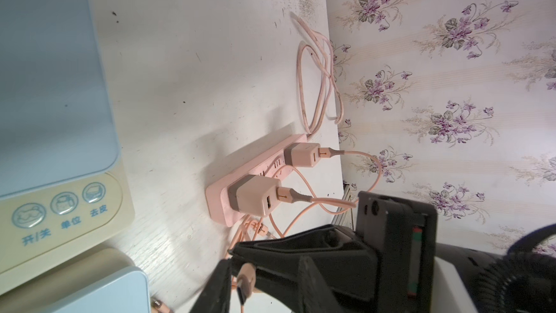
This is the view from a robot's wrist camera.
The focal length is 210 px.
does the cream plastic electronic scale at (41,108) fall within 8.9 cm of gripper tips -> no
